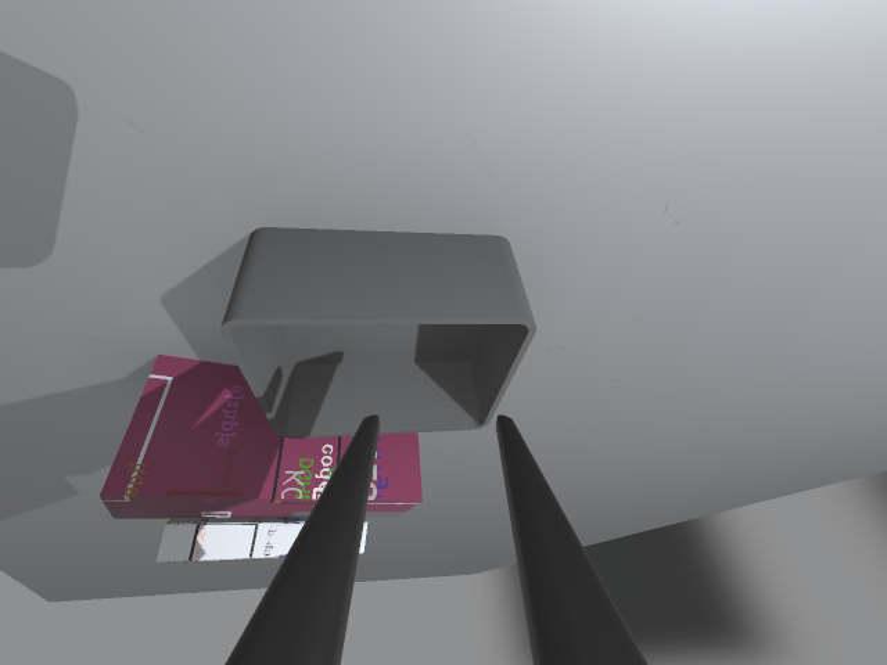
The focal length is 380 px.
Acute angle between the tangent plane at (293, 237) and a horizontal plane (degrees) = 90
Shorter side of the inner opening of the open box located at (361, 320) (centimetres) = 7.3
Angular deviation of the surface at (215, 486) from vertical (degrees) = 0
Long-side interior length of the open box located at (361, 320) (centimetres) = 8.3
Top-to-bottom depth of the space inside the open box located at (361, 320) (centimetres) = 3.5
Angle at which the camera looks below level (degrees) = 37
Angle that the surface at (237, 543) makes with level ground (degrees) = 66
